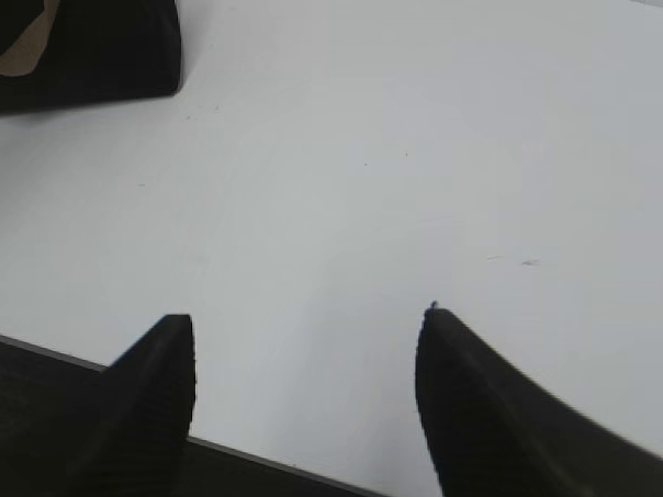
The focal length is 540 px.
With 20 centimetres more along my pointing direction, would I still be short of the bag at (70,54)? yep
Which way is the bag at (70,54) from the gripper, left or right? left
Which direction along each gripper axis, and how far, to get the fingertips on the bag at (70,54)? 17.1 centimetres to the left, 3.4 centimetres up and 33.2 centimetres forward
